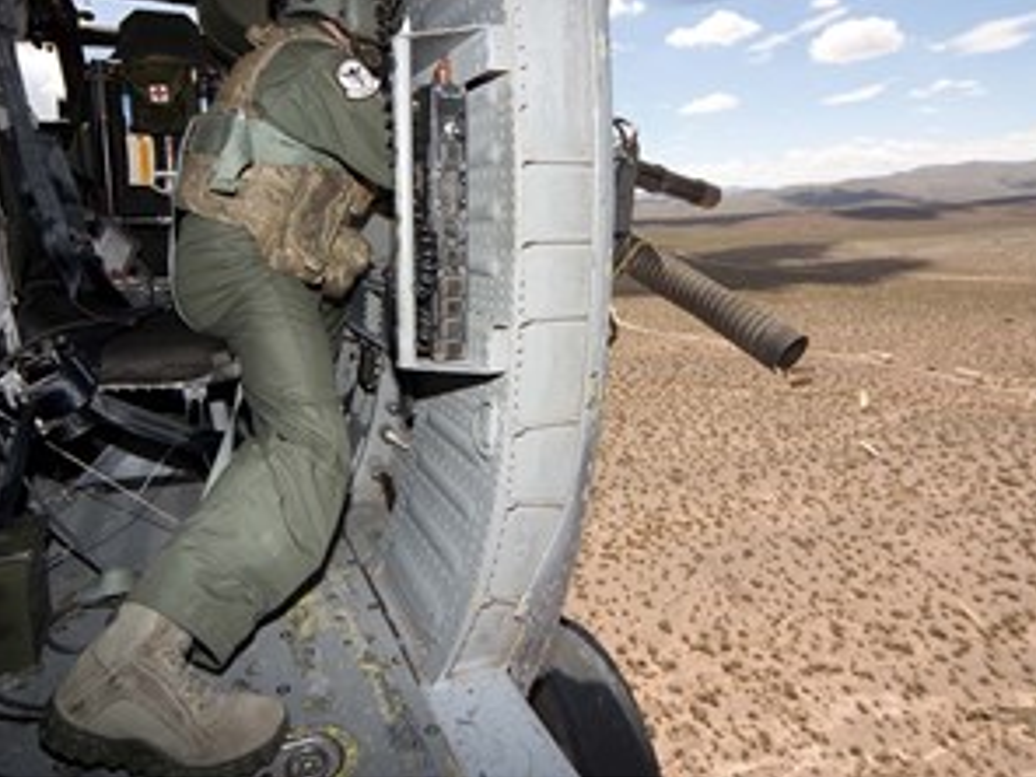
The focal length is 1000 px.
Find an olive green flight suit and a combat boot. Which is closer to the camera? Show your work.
Olive green flight suit: at (278, 376), depth ≈ 172.2 cm
Combat boot: at (155, 708), depth ≈ 149.3 cm
Depths: 149.3 < 172.2
Closer to the camera: combat boot
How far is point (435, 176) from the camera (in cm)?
158.3
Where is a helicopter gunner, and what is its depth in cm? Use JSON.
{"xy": [281, 348], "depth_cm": 172.7}
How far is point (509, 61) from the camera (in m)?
1.464
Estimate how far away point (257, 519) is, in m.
1.645
